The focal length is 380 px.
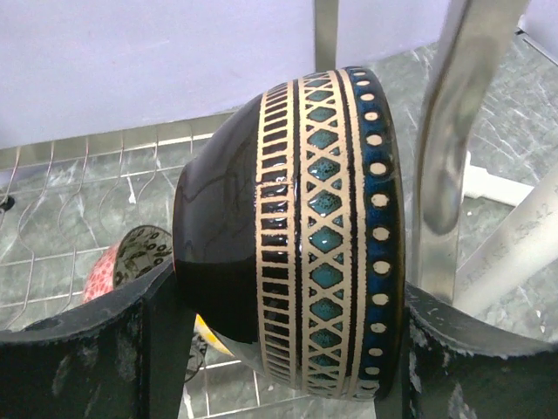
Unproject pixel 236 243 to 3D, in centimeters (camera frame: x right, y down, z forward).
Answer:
(-1.0, 0.8, 9.1)

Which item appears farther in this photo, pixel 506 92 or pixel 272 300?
pixel 506 92

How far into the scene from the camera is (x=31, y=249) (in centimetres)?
41.8

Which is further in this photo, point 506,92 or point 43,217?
point 506,92

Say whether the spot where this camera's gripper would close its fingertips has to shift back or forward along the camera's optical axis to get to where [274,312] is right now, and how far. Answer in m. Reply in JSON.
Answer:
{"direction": "back", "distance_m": 0.061}

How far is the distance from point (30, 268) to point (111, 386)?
40.2cm

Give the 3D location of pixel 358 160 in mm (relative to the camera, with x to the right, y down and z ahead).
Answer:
(18, -11, 83)

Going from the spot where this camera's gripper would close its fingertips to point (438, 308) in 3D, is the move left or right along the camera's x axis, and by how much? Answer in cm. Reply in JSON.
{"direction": "right", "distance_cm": 3.6}

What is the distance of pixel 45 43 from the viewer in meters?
0.380

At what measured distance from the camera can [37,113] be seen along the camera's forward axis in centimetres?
43.3

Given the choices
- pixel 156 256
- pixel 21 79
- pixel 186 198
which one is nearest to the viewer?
pixel 186 198

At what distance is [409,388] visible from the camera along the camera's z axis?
8.2 centimetres

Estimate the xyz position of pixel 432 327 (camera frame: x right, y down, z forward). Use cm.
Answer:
(3.1, 2.4, 7.3)

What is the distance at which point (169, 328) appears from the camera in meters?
0.108

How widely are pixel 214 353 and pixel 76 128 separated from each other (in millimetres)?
318

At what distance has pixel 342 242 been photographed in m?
0.080

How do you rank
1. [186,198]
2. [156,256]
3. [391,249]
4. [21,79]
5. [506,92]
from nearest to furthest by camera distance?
[391,249] < [186,198] < [156,256] < [21,79] < [506,92]

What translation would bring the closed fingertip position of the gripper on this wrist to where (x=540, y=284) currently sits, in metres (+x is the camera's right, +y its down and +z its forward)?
(0.256, 0.055, 0.204)

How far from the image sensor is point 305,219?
8.2 cm

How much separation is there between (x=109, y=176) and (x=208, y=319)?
408mm

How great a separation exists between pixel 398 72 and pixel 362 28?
80 mm

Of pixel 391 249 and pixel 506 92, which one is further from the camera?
pixel 506 92

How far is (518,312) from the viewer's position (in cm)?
34.1

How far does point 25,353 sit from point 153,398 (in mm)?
52

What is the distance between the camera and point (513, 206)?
0.401 m

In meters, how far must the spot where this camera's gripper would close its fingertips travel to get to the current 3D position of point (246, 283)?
0.060

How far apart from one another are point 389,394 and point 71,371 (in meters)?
0.077
